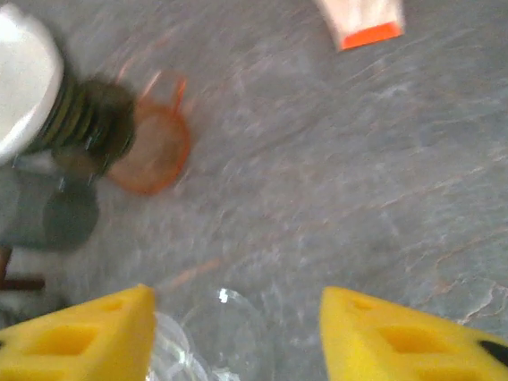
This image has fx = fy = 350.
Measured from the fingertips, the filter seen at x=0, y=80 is 9 inches away.
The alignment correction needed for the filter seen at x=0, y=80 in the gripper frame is 6 inches left and 1 inch up.
